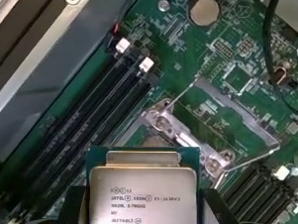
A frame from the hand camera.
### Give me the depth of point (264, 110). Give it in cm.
28.0 cm

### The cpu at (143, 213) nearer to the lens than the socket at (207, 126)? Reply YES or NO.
YES

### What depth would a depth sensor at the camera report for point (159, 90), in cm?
27.8 cm

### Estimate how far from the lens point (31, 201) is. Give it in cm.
28.2 cm

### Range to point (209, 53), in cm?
27.7 cm

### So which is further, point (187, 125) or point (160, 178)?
Point (187, 125)

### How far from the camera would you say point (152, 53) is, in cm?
27.6 cm

